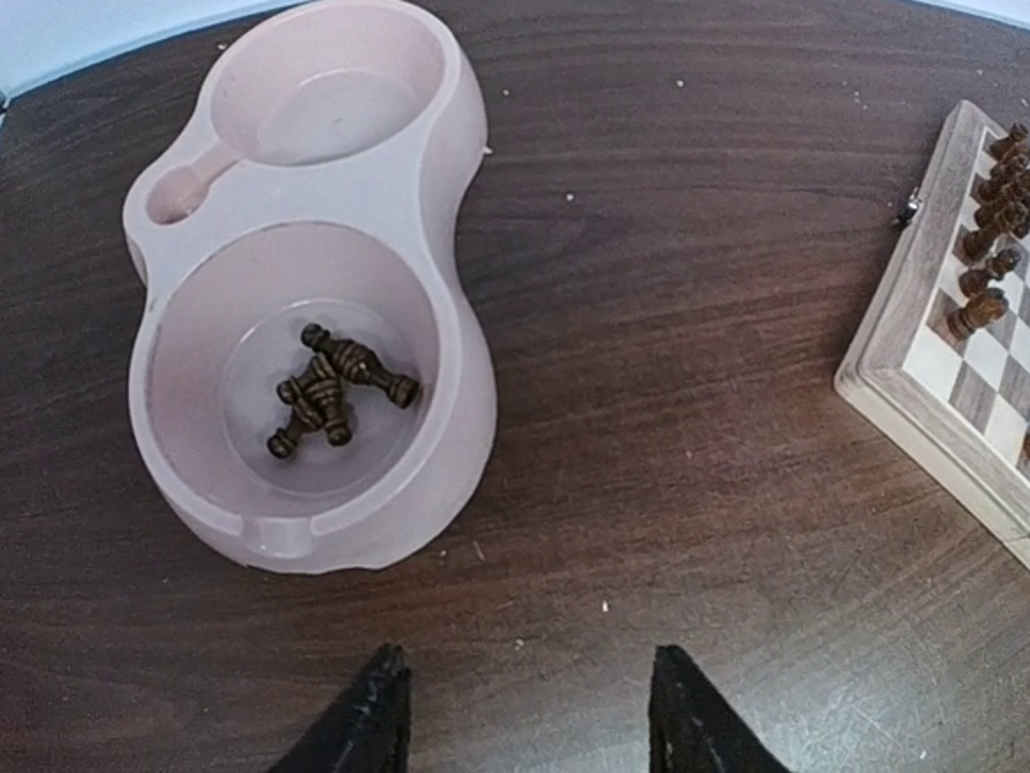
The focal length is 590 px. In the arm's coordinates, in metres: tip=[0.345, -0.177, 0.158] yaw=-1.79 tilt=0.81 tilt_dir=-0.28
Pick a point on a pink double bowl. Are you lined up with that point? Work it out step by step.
Pink double bowl: at (438, 156)
Going straight down, the gripper lands at: (506, 629)
Gap right in the image ~ -0.036 m
Gap up in the image ~ 0.200 m
Image right, in the arm's axes = (cos(yaw), sin(yaw)) = (cos(-1.79), sin(-1.79)) = (-0.217, -0.976)
Image up, in the arm's axes = (-sin(yaw), cos(yaw)) = (0.976, -0.217)
Move = gap right * image right + gap up * image up = -0.036 * (-0.217, -0.976) + 0.200 * (0.976, -0.217) = (0.203, -0.008) m
New position = tip + move = (0.345, -0.177) + (0.203, -0.008) = (0.548, -0.185) m
Distance to move = sqrt(0.203**2 + (-0.008)**2) = 0.203 m
Lined up (within 0.02 m)? 0.203 >= 0.02, so no
